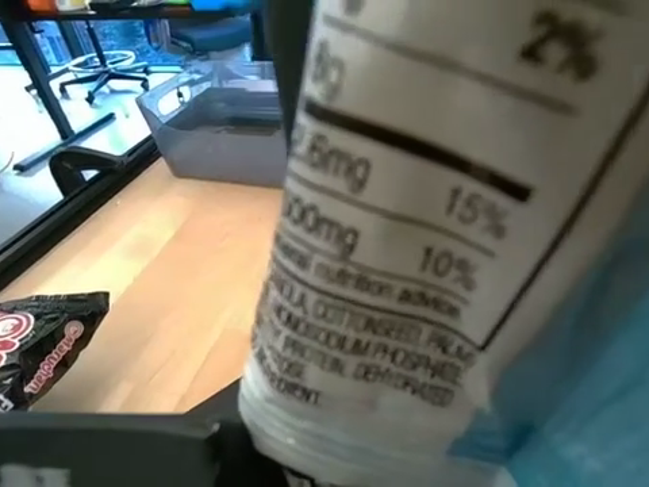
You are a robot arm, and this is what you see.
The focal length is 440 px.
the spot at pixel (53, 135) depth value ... 2812 millimetres
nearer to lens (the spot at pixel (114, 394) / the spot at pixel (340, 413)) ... the spot at pixel (340, 413)
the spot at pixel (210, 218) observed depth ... 420 millimetres
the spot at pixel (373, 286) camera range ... 49 millimetres
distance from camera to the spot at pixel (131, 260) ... 383 millimetres
